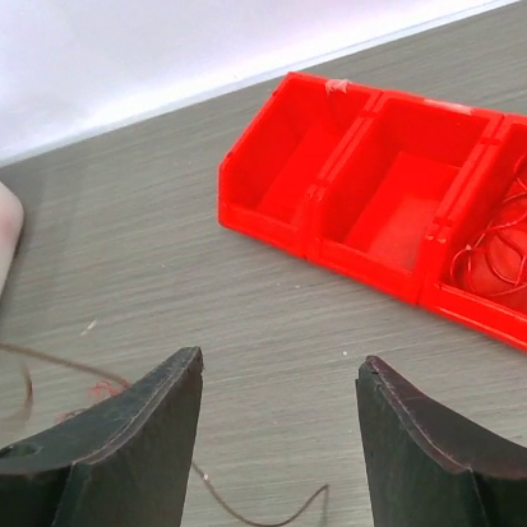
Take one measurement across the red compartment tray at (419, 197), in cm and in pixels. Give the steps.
Real span ≈ 18.2 cm
Edge pixels: (386, 292), (464, 106)
Apparent span = √((464 - 386)² + (292 - 106)²) = 202 px
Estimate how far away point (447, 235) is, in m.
0.40
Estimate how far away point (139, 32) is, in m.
0.65
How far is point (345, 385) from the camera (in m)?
0.46
